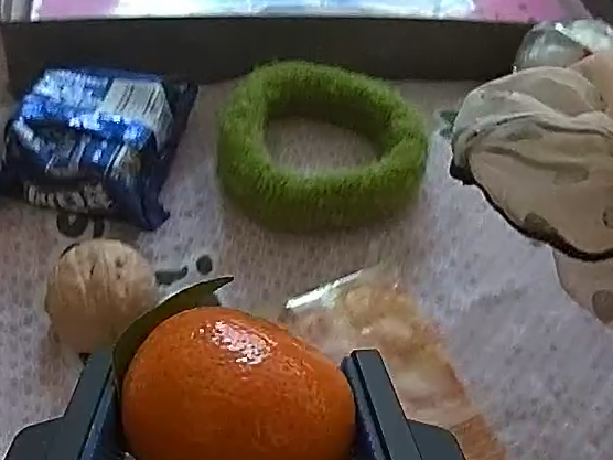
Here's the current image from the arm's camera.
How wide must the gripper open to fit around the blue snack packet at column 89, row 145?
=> A grasp on the blue snack packet at column 89, row 145 requires a jaw opening of about 5.6cm.
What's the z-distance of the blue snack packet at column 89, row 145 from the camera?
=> The camera sees the blue snack packet at column 89, row 145 at a depth of 21.6cm.
